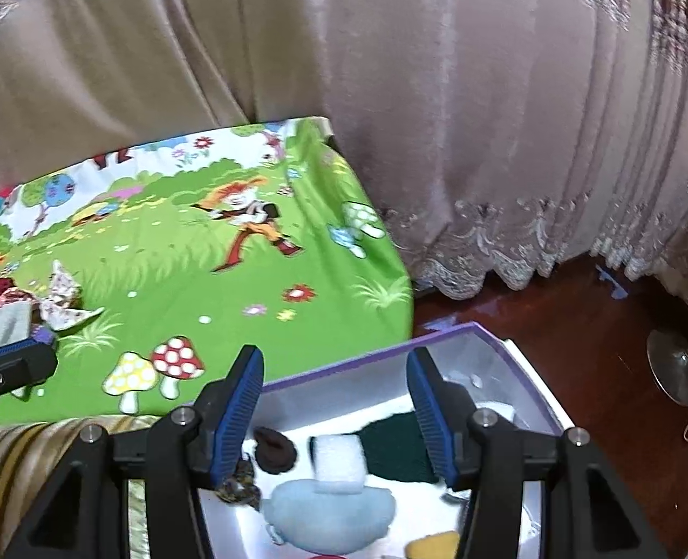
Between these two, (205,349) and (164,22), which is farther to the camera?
(164,22)

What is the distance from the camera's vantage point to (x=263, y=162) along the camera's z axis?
2.040 ft

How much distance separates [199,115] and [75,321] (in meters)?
0.531

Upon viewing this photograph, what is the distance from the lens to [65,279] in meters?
0.333

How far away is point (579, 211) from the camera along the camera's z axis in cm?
96.8

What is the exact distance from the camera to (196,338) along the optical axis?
1.030 feet

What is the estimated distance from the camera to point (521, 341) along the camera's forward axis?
104.4 centimetres

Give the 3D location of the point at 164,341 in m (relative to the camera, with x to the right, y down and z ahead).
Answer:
(-0.186, 0.067, 0.306)

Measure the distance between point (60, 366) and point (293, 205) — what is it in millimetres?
405

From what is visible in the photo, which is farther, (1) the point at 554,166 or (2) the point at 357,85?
(1) the point at 554,166

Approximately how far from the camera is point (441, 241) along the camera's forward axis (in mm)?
943

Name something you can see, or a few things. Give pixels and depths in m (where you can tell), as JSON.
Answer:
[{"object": "white foam block", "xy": [339, 461], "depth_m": 0.276}, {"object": "yellow sponge", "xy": [434, 550]}, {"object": "box", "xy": [347, 367], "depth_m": 0.293}, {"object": "dark green knit", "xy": [393, 448], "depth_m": 0.328}, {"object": "pale blue plush", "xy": [331, 515], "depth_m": 0.253}]

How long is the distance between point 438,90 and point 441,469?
0.721 meters

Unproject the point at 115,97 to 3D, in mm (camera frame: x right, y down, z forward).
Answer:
(-480, -378, 496)

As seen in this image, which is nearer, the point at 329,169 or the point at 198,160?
the point at 329,169

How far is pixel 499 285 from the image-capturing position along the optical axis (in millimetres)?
1215

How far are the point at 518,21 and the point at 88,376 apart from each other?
0.954 metres

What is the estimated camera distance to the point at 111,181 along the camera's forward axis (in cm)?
59.9
